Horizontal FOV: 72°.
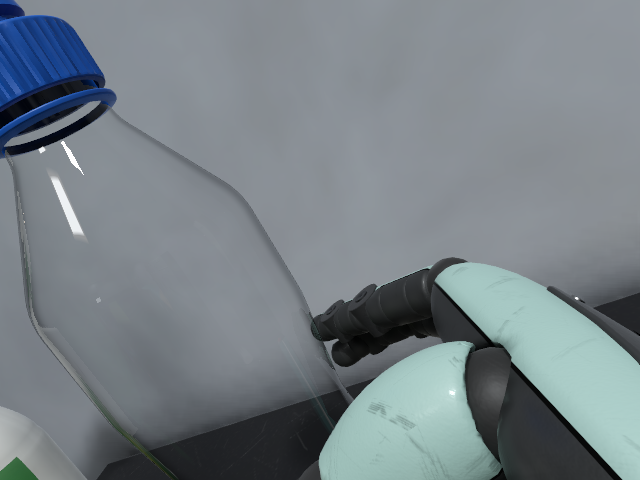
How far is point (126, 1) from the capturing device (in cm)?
25.3

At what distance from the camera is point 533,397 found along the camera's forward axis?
0.063 meters

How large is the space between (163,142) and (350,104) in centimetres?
12.2

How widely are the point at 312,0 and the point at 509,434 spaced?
234 mm

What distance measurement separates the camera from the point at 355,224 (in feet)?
0.912

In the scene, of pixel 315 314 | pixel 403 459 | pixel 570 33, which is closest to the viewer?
pixel 403 459

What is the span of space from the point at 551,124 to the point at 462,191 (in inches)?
2.24

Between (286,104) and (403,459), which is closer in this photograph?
(403,459)

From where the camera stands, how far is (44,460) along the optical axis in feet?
0.745

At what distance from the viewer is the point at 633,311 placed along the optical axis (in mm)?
235

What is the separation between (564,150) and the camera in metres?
0.240

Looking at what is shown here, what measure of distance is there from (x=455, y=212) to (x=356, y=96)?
0.089 metres

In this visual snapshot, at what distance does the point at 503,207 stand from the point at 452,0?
0.115m

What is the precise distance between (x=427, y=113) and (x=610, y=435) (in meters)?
0.216

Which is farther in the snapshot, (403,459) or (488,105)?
(488,105)

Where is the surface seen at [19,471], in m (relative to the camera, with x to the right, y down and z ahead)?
(-0.146, 0.112, 0.215)

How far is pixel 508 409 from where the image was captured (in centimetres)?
6.6

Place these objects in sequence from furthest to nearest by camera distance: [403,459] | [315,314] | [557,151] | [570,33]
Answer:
[315,314], [557,151], [570,33], [403,459]

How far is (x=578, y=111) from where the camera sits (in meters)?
0.231

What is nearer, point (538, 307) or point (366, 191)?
point (538, 307)

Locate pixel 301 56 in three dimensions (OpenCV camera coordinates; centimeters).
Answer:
(-1.0, -10.2, 24.7)

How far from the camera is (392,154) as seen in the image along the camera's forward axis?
10.14 inches

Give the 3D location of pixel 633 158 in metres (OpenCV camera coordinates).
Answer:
(0.166, -0.043, 0.235)
